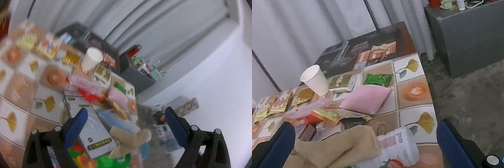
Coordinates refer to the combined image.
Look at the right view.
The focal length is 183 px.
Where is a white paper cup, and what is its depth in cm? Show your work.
Position in the image: (315, 79)
Opposite edges: (306, 69), (328, 92)
Span in pixels = √((328 - 306)² + (92 - 69)²) = 32 px
Real span ≈ 10.3 cm
Depth = focal length × real span / span in pixels = 183 × 10.3 / 32 = 58.9 cm
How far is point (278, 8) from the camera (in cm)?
109.6
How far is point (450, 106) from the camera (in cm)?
88.5
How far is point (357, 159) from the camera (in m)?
0.25
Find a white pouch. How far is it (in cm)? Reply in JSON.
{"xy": [390, 153], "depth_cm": 24.2}
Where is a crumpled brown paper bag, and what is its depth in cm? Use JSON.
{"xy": [334, 152], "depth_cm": 25.3}
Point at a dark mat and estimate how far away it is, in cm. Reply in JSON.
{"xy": [363, 50], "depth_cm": 86.9}
